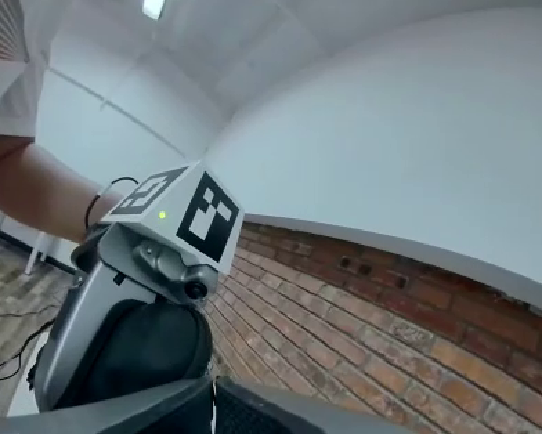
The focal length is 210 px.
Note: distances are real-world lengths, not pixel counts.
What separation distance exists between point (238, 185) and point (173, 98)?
2174 mm

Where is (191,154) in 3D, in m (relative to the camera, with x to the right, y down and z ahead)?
(-1.039, -0.901, 2.773)

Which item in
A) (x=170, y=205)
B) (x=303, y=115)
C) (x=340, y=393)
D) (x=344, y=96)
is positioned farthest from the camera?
(x=303, y=115)

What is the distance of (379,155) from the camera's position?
70.9 cm

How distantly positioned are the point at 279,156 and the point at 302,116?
35.6 cm

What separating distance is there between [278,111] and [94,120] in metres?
2.165

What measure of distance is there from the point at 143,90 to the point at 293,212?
9.253ft

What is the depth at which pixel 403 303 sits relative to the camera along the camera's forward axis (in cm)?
51.2

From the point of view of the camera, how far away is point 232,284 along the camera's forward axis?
1.007m

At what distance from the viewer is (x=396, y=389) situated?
0.375 m

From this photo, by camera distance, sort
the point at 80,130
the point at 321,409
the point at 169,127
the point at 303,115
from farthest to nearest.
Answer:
the point at 169,127
the point at 80,130
the point at 303,115
the point at 321,409

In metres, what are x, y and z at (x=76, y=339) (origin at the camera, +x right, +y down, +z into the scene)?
(-0.097, 0.058, 0.064)

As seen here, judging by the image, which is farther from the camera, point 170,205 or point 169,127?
point 169,127

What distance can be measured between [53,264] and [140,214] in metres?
2.998

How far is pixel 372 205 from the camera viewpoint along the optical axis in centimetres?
60.8

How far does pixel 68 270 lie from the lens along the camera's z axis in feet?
5.749

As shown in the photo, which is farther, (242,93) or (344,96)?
(242,93)

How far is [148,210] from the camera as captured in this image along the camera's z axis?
0.106 meters

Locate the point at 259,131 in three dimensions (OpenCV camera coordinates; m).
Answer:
(-0.076, -0.692, 1.737)

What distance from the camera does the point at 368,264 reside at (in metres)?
0.650

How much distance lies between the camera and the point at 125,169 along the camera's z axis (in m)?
2.235

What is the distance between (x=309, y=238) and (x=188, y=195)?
2.588ft

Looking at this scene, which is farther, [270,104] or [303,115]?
[270,104]
